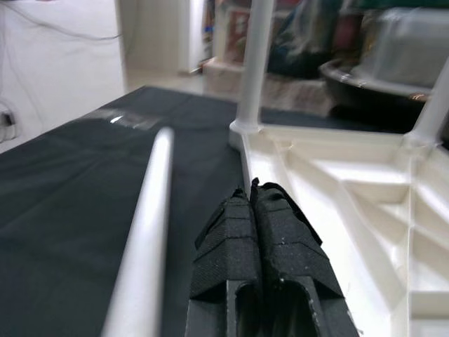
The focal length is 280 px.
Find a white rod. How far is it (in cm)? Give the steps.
Pixel: (256, 54)
Opposite edges: (244, 62), (265, 65)
Span in the image = √((265 - 244)² + (65 - 62)²) = 21 px
True span ≈ 3.1 cm
Depth = focal length × true span / span in the image = 280 × 3.1 / 21 = 41.3 cm
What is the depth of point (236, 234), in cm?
6.9
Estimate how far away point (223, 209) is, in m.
0.080
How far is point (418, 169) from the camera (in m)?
0.431
